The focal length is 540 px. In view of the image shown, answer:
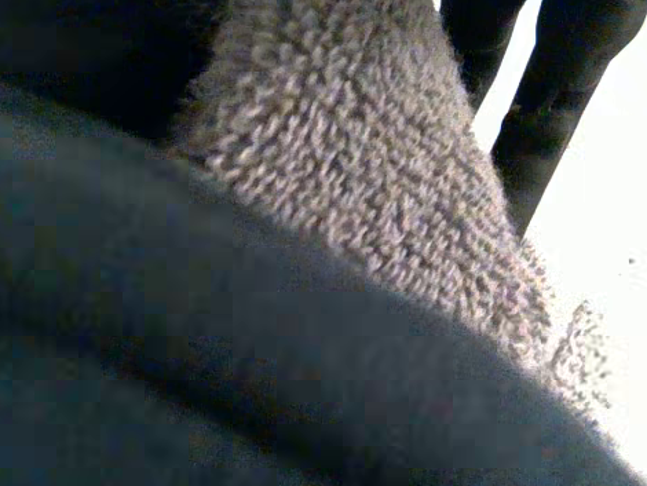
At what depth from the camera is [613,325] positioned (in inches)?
19.62

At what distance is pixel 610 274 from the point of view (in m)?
0.514

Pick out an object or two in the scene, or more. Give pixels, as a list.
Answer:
- smooth dark blue-grey cloth (157,420)
- grey looped-knit cloth (364,148)

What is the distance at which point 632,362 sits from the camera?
48.6cm

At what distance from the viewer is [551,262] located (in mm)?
527

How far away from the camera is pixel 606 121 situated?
1.845ft
